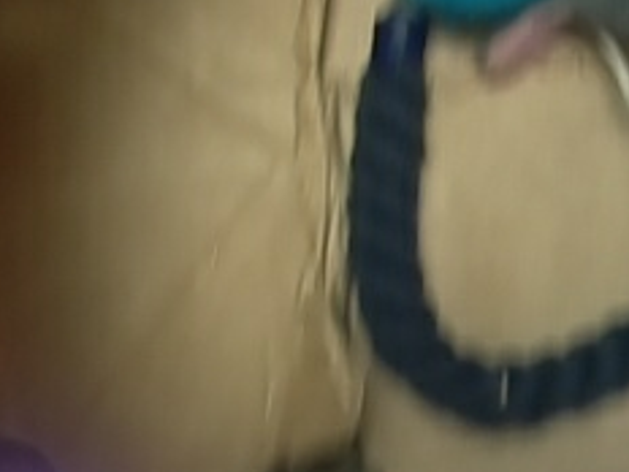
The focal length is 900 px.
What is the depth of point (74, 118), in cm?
22.3
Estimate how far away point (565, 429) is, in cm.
21.7
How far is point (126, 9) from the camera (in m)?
0.221
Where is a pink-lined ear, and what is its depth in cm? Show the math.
Position in the image: (527, 36)
Endpoints: (486, 69), (571, 6)
Size in pixels = √((571 - 486)² + (69 - 6)²) = 106 px
Actual size ≈ 2.4 cm
Depth = focal length · actual size / size in pixels = 900 · 2.4 / 106 = 20.4 cm
